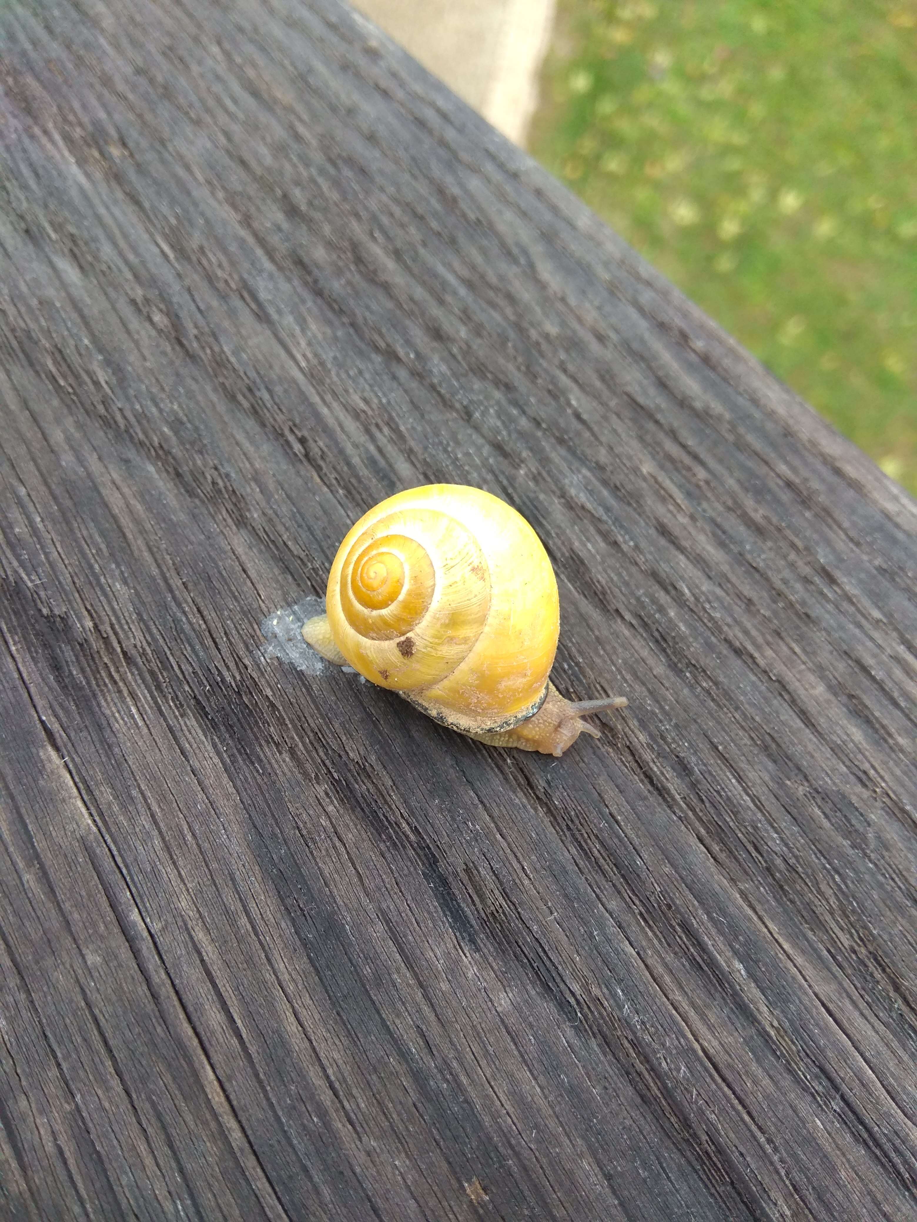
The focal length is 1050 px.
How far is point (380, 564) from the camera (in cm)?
8.4
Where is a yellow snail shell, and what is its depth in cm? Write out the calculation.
Location: (454, 616)
Edge pixels: (361, 518), (571, 741)
Size in the image = √((571 - 361)² + (741 - 518)²) = 306 px
True size ≈ 2.5 cm
Distance from the camera = focal length × true size / size in the image = 1050 × 2.5 / 306 = 8.6 cm
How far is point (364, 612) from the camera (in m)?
0.084
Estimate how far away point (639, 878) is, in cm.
8.2
